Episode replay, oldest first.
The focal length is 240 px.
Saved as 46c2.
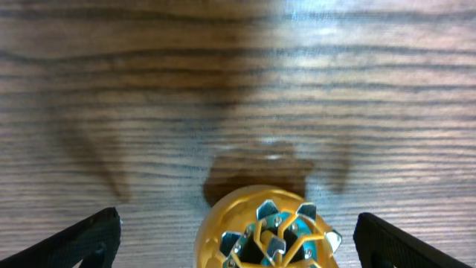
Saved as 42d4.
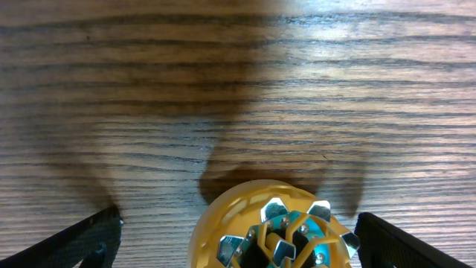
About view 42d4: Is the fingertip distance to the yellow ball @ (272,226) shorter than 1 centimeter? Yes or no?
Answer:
no
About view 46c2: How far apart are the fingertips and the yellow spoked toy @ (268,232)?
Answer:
1.7 centimeters
